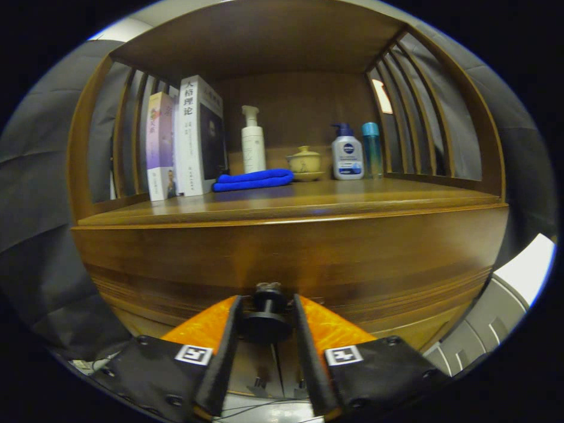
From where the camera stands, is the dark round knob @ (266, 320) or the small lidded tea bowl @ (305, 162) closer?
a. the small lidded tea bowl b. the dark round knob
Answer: b.
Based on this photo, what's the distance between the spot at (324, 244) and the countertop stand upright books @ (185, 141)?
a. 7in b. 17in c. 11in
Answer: c.
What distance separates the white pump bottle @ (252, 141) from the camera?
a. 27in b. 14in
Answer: b.
